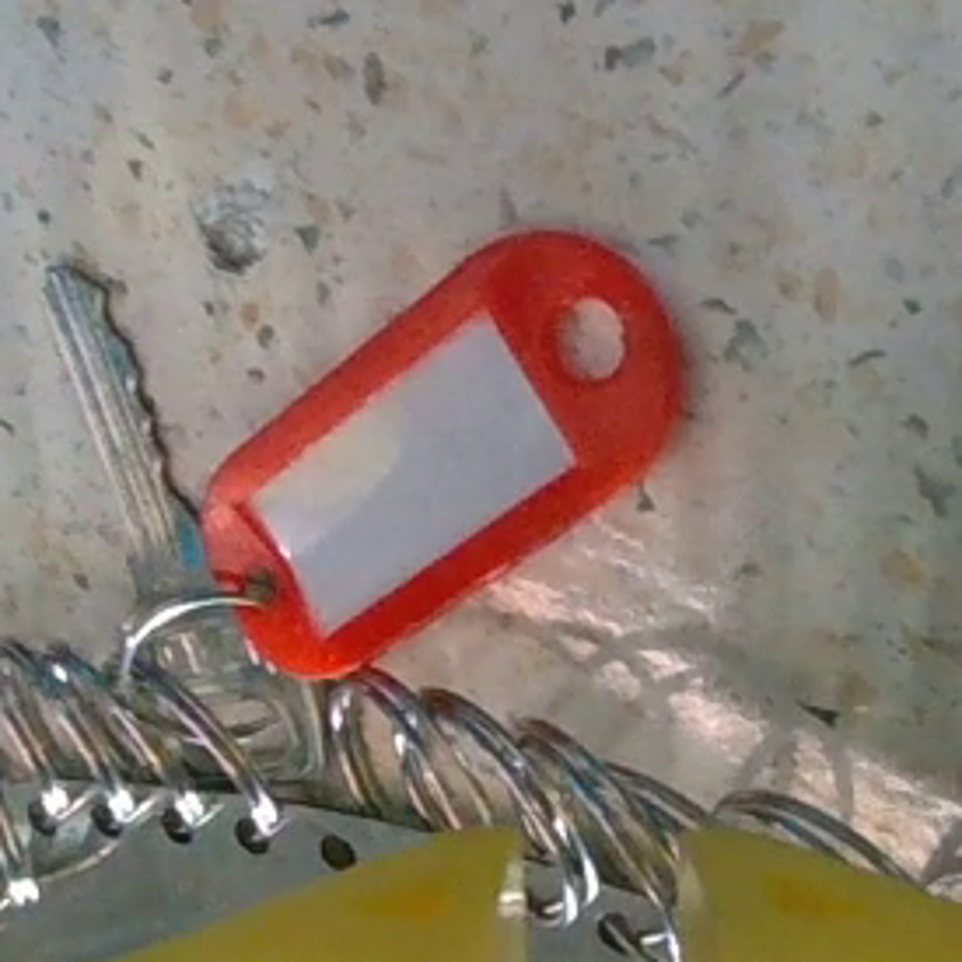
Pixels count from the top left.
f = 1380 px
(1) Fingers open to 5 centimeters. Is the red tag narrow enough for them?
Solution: Yes
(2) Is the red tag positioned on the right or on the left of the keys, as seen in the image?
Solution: Right
